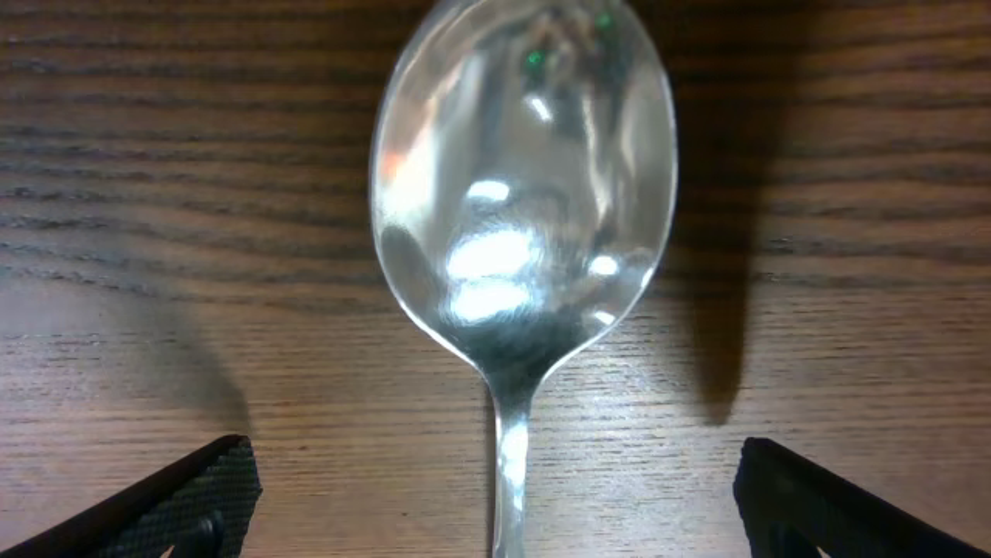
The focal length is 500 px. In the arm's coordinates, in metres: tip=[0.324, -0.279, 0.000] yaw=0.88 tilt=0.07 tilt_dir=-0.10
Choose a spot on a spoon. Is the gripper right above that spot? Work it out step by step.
Spoon: pixel (524, 148)
Where the gripper would land: (488, 434)
Gap right in the image ≈ 0.005 m
Gap up in the image ≈ 0.058 m
Image right, in the arm's axes = (cos(yaw), sin(yaw)) = (cos(0.88), sin(0.88)) = (0.637, 0.771)
Image up, in the arm's axes = (-sin(yaw), cos(yaw)) = (-0.771, 0.637)
Move = gap right × image right + gap up × image up = 0.005 × (0.637, 0.771) + 0.058 × (-0.771, 0.637) = (-0.042, 0.041) m
Goal = tip + move = (0.324, -0.279) + (-0.042, 0.041) = (0.282, -0.238) m
Length of the move = √((-0.042)² + 0.041²) = 0.059 m
Lined up (within 0.02 m)? 0.059 ≥ 0.02, so no
